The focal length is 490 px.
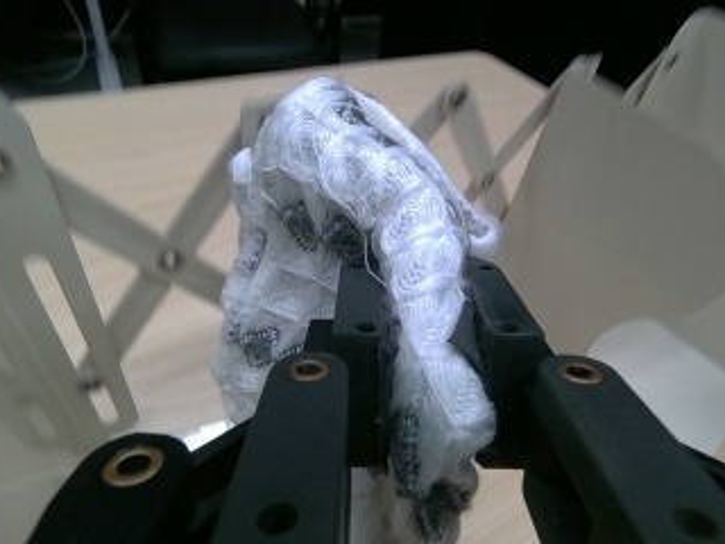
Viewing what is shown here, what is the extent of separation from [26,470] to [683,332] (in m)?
0.367

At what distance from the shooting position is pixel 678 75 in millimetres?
255

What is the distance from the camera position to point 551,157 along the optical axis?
0.219m

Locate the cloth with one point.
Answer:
(350, 171)

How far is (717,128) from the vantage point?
25.9cm

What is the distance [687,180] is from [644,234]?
0.091 feet

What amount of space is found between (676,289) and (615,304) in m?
0.029

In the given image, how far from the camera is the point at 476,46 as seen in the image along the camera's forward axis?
1.272 metres

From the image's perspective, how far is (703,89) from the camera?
0.259 meters

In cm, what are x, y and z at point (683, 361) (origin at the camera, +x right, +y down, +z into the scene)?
(20.1, 5.6, 30.1)

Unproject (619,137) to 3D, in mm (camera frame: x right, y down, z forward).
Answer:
(103, -54, 193)

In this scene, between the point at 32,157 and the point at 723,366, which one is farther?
the point at 723,366

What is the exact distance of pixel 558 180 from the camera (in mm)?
221

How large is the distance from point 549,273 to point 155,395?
8.10 inches

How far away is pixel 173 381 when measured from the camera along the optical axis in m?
0.253

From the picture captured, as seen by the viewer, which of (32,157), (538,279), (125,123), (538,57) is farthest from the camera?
(538,57)

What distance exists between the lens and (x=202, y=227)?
16.7 cm

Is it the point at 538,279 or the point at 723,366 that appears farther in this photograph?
the point at 723,366
